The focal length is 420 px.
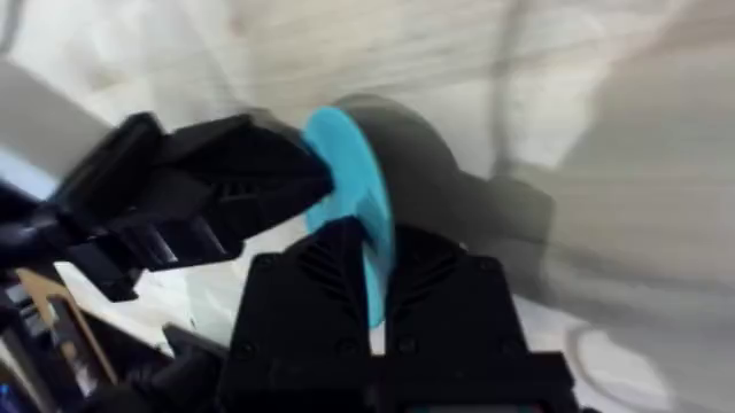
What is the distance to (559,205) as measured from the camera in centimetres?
17.8

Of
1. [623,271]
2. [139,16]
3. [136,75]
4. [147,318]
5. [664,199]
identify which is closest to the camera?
[664,199]

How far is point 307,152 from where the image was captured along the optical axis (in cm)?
24.2

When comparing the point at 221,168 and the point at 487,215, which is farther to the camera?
the point at 221,168

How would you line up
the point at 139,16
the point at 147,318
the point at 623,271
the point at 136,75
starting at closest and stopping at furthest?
1. the point at 623,271
2. the point at 139,16
3. the point at 136,75
4. the point at 147,318

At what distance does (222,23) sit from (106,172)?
0.361 ft

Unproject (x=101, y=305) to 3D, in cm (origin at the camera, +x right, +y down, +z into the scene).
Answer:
(-47.3, 18.4, 73.3)

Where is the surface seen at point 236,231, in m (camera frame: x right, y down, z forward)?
(-0.067, 0.015, 0.208)

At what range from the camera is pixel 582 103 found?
15.6 cm

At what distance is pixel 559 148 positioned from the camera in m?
0.167

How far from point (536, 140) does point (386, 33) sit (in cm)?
8.1

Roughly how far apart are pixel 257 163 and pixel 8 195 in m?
0.119

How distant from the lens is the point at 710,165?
5.55 inches

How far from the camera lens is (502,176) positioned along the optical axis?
0.187 m

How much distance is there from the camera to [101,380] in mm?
1379

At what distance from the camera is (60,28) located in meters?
0.374

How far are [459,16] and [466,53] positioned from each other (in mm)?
14

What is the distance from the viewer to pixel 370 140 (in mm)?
222

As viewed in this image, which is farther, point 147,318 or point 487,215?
point 147,318

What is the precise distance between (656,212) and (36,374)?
2170 mm

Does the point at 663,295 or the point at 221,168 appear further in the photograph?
the point at 221,168

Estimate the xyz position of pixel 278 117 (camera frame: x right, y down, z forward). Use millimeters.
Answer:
(-57, -51, 257)

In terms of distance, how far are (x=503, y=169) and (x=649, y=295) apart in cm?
7.8
